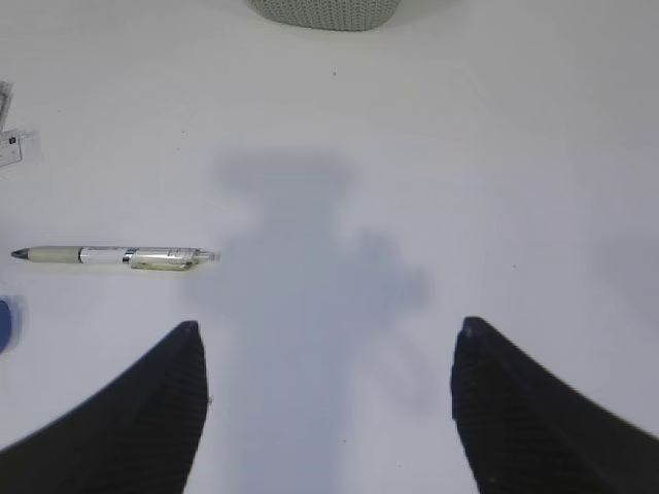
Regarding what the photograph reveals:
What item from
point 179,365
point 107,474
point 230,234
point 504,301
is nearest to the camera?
point 107,474

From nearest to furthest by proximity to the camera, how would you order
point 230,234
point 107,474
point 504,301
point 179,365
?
point 107,474 → point 179,365 → point 504,301 → point 230,234

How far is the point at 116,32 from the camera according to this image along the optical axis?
43.3 cm

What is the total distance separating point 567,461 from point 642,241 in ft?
1.099

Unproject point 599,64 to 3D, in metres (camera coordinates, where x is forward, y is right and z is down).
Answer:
(0.391, 0.206, -0.125)

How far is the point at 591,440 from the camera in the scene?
71mm

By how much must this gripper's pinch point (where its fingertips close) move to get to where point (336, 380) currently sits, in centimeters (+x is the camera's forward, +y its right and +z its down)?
(21.4, 0.4, 7.6)

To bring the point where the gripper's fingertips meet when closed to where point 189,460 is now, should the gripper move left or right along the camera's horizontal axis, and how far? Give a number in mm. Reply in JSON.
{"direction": "left", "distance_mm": 29}

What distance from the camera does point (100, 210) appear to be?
1.262ft

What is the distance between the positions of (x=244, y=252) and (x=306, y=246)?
4.5cm

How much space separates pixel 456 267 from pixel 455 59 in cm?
16.9

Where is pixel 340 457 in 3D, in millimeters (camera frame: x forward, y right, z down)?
(322, 6, 146)

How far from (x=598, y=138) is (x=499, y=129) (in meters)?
0.070

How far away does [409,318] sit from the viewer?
0.344 m

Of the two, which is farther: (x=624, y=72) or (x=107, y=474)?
(x=624, y=72)

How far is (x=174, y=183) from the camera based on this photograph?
387mm

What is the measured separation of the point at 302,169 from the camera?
38.3cm

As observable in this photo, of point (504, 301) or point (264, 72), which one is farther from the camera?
point (264, 72)

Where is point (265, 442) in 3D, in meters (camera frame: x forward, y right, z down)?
(0.328, -0.043, 0.139)

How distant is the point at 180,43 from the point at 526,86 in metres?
0.282

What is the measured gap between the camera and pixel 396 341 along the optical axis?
13.38 inches

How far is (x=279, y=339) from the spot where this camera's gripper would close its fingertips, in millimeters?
233

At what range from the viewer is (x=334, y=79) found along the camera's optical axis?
1.325ft

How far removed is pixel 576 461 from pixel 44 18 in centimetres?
51.7

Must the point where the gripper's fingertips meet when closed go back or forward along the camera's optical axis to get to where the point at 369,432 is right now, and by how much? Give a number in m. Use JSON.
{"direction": "forward", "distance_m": 0.204}

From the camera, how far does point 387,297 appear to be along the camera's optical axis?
34.9 cm
